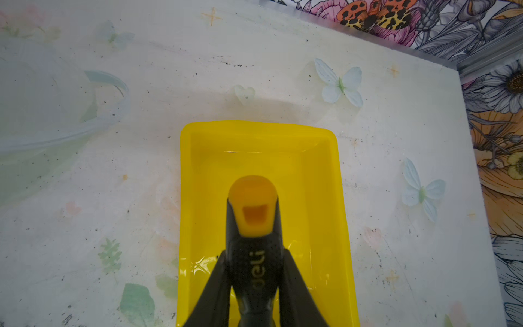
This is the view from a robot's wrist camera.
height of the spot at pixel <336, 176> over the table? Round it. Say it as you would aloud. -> eight centimetres
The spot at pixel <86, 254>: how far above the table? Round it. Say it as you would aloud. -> zero centimetres
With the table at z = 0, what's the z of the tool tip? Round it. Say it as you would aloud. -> sixteen centimetres
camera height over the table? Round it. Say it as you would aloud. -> twenty-six centimetres
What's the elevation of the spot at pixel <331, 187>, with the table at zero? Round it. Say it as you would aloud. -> seven centimetres
